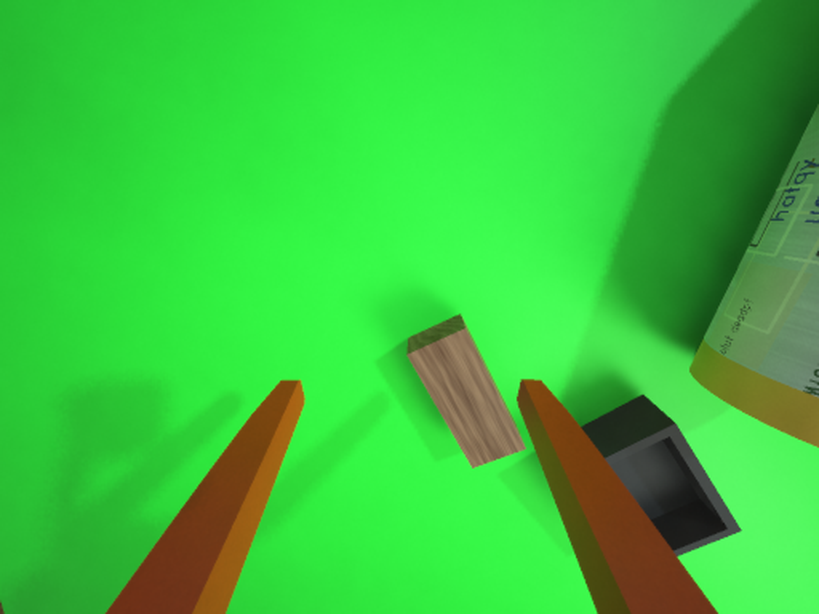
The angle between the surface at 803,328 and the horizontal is 68 deg.
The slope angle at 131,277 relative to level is 0 deg.
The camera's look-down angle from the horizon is 71 deg.
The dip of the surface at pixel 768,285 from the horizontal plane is 87 deg.
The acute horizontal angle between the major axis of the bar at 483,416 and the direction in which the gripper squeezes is 63 deg.
